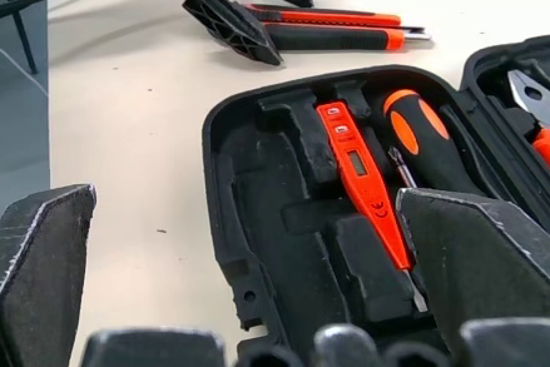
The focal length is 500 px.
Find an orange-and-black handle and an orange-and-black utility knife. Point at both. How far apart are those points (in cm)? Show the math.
Orange-and-black handle: pixel (427, 148), depth ≈ 24.8 cm
Orange-and-black utility knife: pixel (297, 29), depth ≈ 33.6 cm
Gap in the image plane ≈ 10.0 cm
Depth gap = 33.6 - 24.8 = 8.8 cm
Distance = √(gap in the image plane² + depth gap²) = √(10.0² + 8.8²) = 13.3 cm
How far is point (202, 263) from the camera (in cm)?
24.4
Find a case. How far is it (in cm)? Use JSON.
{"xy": [305, 263], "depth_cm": 23.1}
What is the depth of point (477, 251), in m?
0.074
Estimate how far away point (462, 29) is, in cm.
34.3
